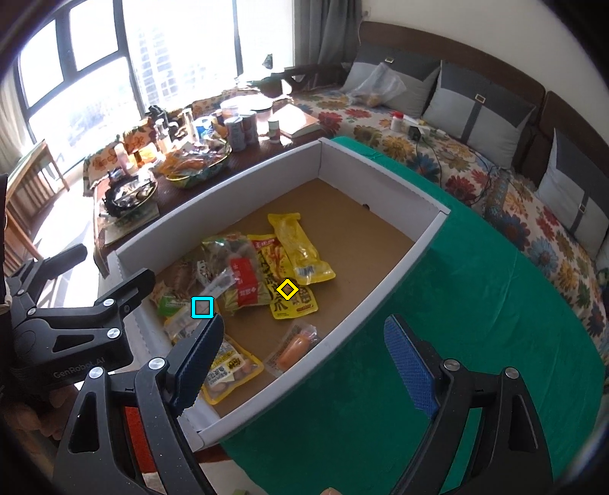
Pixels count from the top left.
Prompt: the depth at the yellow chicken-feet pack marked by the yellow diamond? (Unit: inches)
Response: That's 13.8 in.

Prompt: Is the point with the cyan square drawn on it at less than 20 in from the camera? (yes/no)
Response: yes

